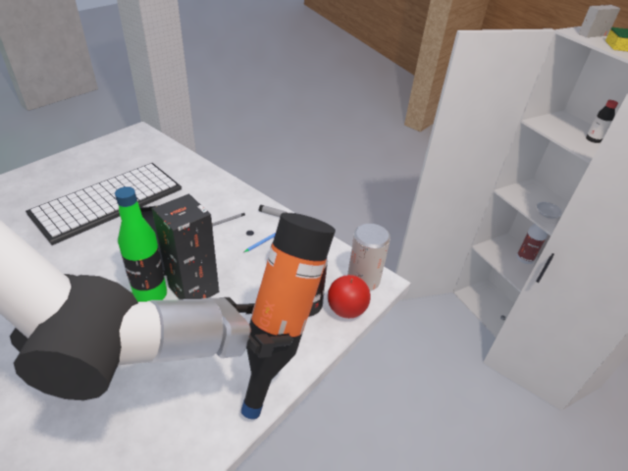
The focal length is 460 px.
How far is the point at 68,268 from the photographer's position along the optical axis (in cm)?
89.1

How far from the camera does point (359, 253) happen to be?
834 millimetres

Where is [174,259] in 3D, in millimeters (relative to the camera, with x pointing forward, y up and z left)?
(766, -40, 231)

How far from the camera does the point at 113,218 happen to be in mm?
1001

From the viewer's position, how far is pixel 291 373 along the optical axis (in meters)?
0.75

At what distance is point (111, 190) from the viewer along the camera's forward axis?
105.2 centimetres

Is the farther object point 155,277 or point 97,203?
point 97,203

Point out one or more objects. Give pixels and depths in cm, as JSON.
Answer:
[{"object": "bottle", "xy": [139, 249], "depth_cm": 74.7}, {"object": "box", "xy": [187, 247], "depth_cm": 74.9}, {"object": "can", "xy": [369, 253], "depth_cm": 82.3}]

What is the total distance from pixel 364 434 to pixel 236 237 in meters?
0.96

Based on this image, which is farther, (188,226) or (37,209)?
(37,209)

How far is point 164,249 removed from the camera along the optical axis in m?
0.79

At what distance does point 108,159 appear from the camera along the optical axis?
1175 millimetres

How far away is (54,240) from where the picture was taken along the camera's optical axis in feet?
3.05

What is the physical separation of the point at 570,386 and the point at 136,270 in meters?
1.53

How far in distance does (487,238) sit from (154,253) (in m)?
1.52

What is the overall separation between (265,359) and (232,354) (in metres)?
0.07

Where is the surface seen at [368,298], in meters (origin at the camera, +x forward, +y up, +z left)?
(0.812, -0.111, -0.095)

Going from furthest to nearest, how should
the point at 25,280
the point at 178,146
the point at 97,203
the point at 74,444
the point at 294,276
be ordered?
the point at 178,146 > the point at 97,203 > the point at 74,444 > the point at 294,276 > the point at 25,280
